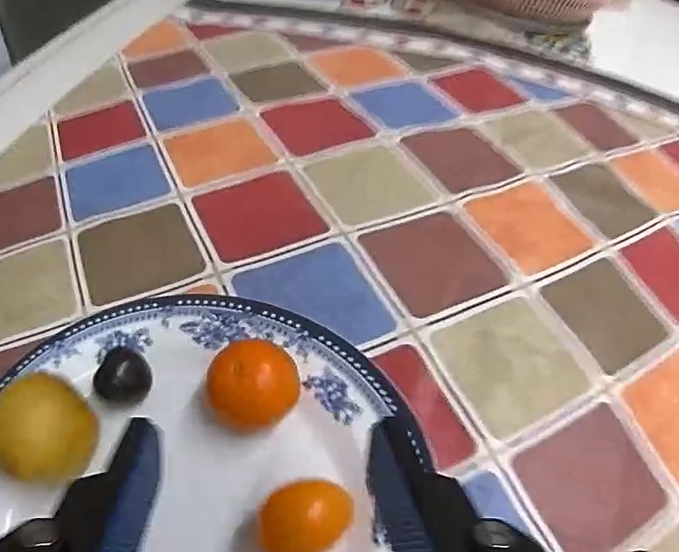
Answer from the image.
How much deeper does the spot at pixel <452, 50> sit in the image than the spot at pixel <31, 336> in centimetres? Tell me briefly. The spot at pixel <452, 50> is farther by 23.1 centimetres.
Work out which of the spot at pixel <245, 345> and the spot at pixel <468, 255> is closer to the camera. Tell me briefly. The spot at pixel <245, 345> is nearer the lens.
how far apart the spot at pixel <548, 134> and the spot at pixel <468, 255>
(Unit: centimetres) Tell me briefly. Around 16.4 centimetres, point to point.
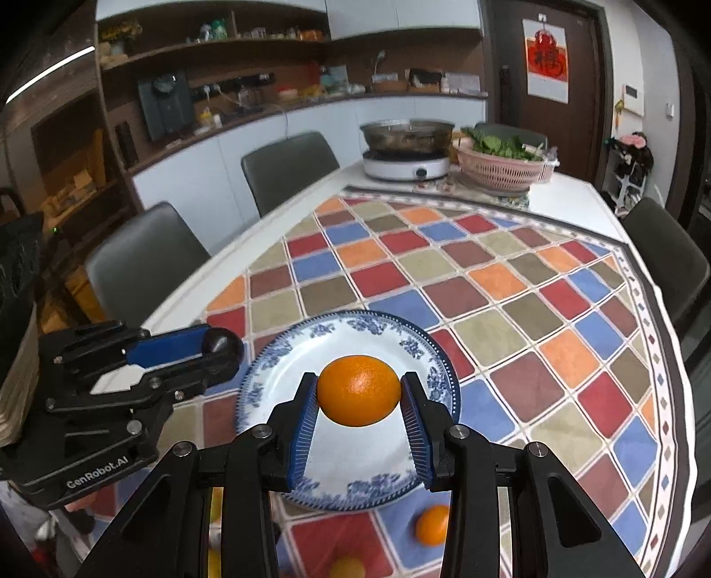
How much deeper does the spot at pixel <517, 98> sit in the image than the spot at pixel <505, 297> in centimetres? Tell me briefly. The spot at pixel <517, 98> is farther by 99.2 centimetres.
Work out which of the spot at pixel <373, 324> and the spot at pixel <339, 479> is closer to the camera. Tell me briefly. The spot at pixel <339, 479> is nearer the lens.
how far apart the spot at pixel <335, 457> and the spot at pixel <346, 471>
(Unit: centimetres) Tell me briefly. Around 1.6 centimetres, point to point.
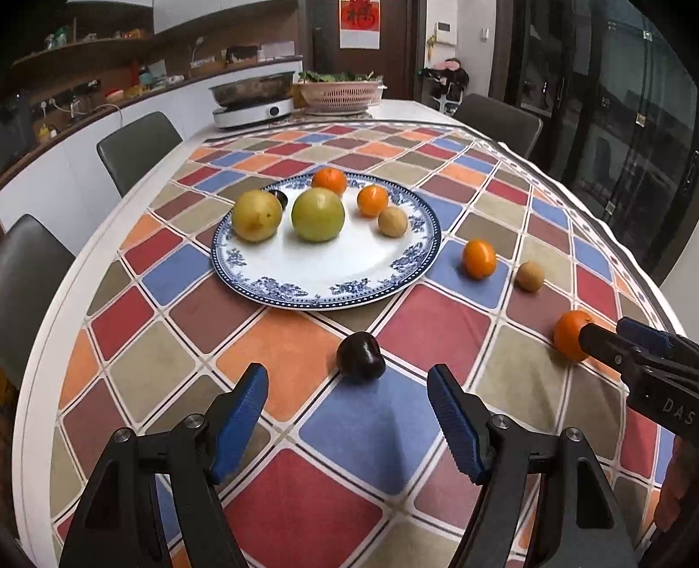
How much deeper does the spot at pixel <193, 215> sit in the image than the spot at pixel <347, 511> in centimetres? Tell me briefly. The spot at pixel <193, 215> is farther by 19.4 centimetres.
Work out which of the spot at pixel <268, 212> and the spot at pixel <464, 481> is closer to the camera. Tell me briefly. The spot at pixel <464, 481> is nearer the lens.
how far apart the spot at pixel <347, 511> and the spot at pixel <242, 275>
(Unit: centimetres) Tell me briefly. Around 17.9 centimetres, point to point.
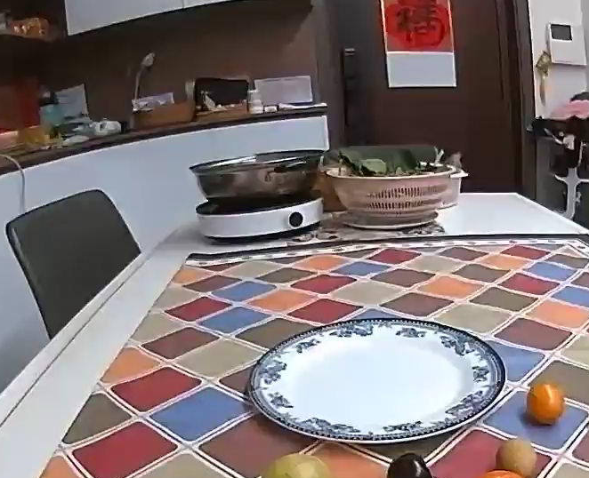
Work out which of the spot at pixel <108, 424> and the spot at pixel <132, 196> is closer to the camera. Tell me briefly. The spot at pixel <108, 424> is nearer the lens.
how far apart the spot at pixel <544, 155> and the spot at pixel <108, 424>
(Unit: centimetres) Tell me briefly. Around 240.1 centimetres, point to point.
